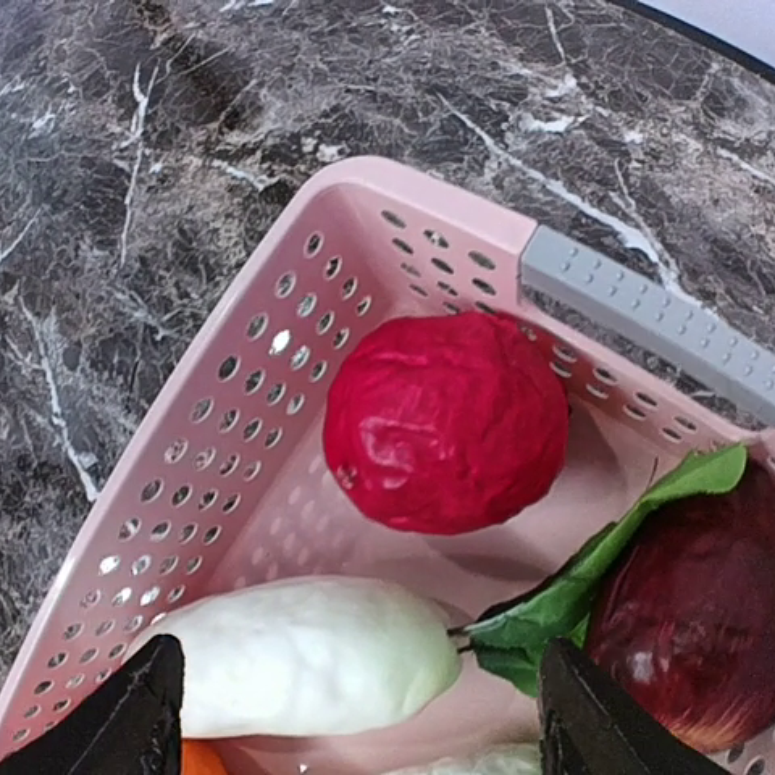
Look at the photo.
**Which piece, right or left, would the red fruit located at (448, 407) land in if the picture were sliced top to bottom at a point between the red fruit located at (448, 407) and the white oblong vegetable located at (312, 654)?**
right

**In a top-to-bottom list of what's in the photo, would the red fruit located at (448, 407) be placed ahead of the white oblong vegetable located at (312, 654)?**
yes

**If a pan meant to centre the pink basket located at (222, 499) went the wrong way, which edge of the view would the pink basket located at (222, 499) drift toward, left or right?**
left

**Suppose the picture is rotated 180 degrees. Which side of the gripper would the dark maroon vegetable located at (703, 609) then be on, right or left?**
left

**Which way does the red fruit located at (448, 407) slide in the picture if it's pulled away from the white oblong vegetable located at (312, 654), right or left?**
right

